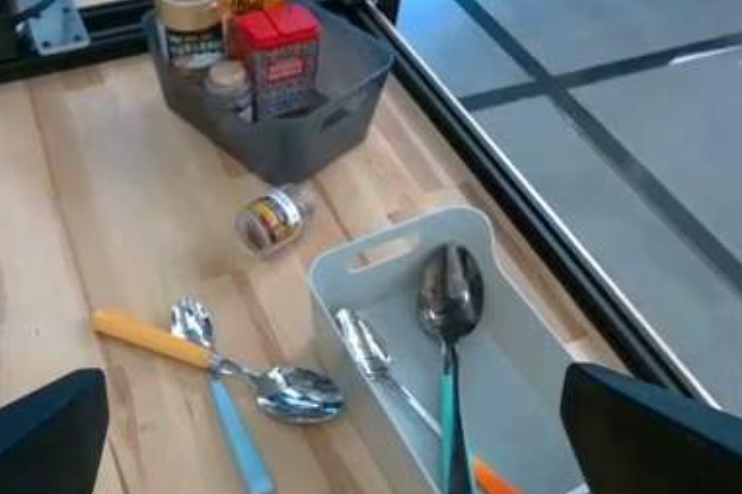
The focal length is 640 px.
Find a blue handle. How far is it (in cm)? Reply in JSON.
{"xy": [252, 471], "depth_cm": 39.3}
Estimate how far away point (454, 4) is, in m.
2.266
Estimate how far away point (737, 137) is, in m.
1.905
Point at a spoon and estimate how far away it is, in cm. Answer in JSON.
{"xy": [296, 393], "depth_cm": 41.8}
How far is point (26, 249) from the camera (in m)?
0.502
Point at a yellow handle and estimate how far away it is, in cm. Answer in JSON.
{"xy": [113, 323], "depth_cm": 45.1}
